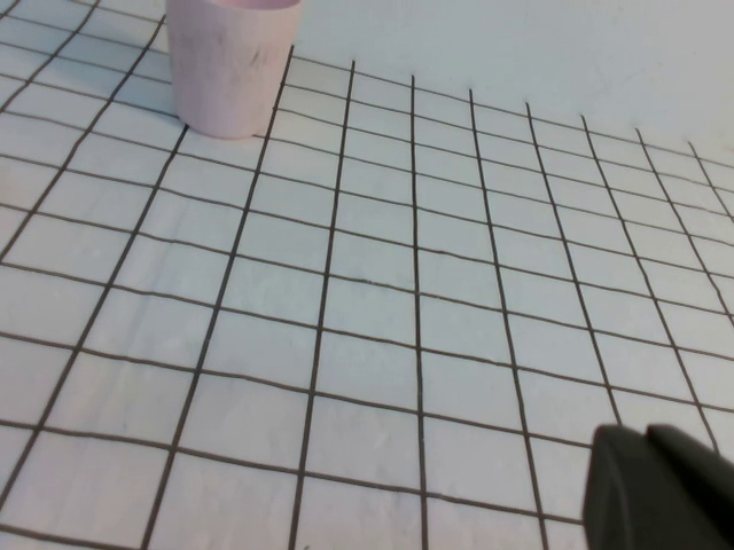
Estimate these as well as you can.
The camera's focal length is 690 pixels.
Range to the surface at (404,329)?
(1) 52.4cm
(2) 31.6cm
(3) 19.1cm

(2) 31.6cm

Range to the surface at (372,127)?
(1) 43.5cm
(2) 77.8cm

(1) 43.5cm

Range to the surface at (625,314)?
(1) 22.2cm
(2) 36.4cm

(2) 36.4cm

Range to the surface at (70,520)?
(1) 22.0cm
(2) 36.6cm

(1) 22.0cm

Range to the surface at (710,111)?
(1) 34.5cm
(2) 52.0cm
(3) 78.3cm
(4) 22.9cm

(2) 52.0cm

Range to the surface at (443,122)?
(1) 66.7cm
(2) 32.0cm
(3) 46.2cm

(3) 46.2cm

